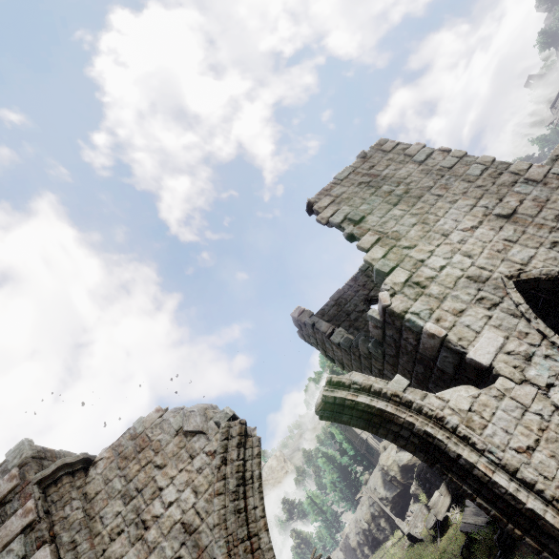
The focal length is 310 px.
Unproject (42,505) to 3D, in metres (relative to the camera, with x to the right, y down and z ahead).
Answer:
(-4.20, 3.99, 5.43)

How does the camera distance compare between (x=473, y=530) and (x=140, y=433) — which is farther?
(x=473, y=530)

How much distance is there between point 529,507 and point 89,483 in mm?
7170

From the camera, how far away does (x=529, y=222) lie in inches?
280

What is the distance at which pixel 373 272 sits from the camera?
752 centimetres

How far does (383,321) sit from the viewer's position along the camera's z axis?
7.10 metres

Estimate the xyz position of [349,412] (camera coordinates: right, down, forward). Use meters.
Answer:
(1.28, 2.42, 5.64)

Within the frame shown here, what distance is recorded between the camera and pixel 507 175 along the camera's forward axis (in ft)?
27.1

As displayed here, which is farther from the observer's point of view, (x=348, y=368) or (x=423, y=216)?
(x=348, y=368)

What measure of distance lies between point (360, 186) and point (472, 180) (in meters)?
3.00

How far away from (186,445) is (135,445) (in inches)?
43.4

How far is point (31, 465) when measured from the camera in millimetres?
5904

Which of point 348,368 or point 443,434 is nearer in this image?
point 443,434

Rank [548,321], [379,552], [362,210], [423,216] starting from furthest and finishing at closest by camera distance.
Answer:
[379,552] → [548,321] → [362,210] → [423,216]

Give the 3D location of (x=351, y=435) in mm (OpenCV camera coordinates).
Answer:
(10168, 21937, 43756)

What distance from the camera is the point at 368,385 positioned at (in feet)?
18.1

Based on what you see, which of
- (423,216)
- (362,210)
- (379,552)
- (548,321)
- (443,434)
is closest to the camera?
(443,434)

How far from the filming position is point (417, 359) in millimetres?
7208

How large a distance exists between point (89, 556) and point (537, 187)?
473 inches

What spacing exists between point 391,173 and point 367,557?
167 ft

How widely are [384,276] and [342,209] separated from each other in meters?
2.68

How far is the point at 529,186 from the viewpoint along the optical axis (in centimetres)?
781

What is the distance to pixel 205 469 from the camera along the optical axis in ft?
18.0
